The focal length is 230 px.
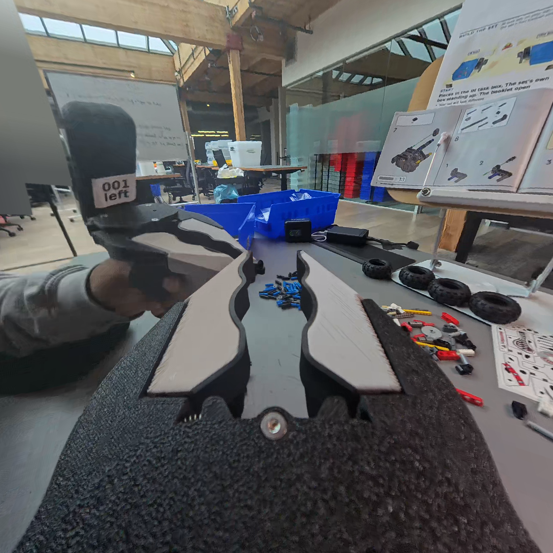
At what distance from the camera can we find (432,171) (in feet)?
1.180

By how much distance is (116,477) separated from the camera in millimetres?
44

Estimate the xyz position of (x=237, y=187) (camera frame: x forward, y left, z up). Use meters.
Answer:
(3.354, 0.568, 1.284)

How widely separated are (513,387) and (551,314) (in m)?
0.191

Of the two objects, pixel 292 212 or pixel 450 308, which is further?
pixel 292 212

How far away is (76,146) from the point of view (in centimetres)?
17.1

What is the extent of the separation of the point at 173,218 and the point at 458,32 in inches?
19.98

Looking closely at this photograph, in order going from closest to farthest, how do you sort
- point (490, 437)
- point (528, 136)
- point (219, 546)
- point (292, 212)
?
point (219, 546), point (490, 437), point (528, 136), point (292, 212)

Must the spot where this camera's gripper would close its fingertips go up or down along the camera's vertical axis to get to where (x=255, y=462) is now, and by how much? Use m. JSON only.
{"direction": "down", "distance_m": 0.051}

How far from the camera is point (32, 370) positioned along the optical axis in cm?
25.6

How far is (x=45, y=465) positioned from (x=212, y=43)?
6.503 metres

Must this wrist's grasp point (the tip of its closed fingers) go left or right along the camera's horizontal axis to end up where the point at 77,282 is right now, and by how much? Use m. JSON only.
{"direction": "left", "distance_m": 0.198}

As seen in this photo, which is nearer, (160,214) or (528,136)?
(160,214)

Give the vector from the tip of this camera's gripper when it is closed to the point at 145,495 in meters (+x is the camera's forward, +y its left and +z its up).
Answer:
(-0.111, 0.024, -0.054)

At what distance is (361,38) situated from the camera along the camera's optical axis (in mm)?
3752

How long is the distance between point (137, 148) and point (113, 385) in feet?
8.493

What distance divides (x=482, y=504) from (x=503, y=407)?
0.265 metres

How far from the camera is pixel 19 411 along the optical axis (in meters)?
0.233

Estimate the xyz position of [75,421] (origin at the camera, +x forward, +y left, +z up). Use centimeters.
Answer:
(22.2, 19.3, -13.9)

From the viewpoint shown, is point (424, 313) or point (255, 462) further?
point (424, 313)

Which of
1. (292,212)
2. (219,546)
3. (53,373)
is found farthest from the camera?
(292,212)

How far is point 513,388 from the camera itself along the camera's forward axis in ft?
0.781

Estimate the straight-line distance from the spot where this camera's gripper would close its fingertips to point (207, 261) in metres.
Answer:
0.054

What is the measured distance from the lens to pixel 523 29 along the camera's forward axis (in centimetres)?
30.8

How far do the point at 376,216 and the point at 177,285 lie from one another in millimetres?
4063

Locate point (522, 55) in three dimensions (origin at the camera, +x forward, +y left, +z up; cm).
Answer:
(30.6, -32.4, 29.2)

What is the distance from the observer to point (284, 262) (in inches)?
21.39
